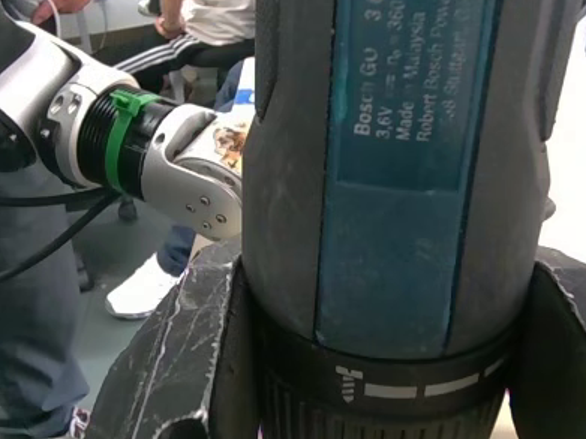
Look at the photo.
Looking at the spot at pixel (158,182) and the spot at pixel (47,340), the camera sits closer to the spot at pixel (158,182).
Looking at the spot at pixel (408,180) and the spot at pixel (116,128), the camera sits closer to the spot at pixel (408,180).
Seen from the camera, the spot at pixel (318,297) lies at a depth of 7 centimetres.
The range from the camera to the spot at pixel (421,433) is 8 centimetres.
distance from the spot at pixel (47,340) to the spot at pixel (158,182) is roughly 68 centimetres
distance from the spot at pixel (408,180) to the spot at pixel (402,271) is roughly 1 centimetre
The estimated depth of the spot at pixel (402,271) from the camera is 6 centimetres.
